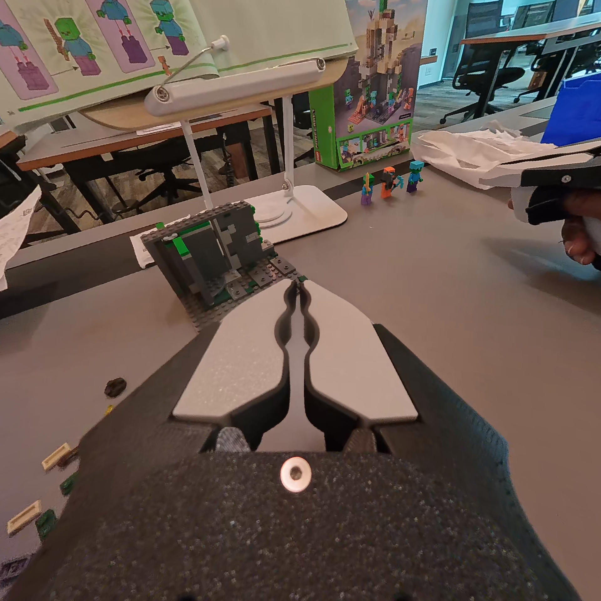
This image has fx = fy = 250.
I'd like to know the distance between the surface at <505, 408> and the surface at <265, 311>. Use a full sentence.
Going straight from the surface at <505, 408> to the surface at <265, 311> covers 0.185 metres.
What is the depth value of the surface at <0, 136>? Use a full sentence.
The distance between the lens and the surface at <0, 136> is 1.131 metres.
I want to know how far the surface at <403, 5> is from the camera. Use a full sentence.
The z-distance from the camera to the surface at <403, 5> is 0.405 metres.
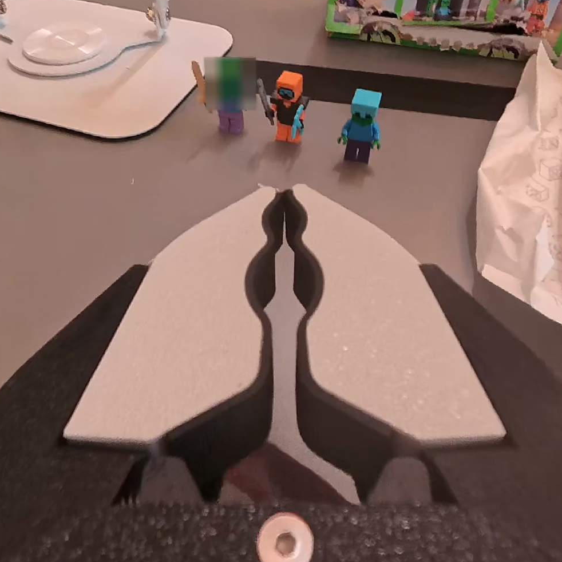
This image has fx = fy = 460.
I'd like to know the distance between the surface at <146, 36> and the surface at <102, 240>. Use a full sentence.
Going straight from the surface at <146, 36> to the surface at <102, 240> covers 0.211 metres.
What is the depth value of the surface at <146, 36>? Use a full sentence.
The distance between the lens and the surface at <146, 36> is 0.352 metres.
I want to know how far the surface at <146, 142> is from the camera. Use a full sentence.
The z-distance from the camera to the surface at <146, 142> is 0.285 metres.
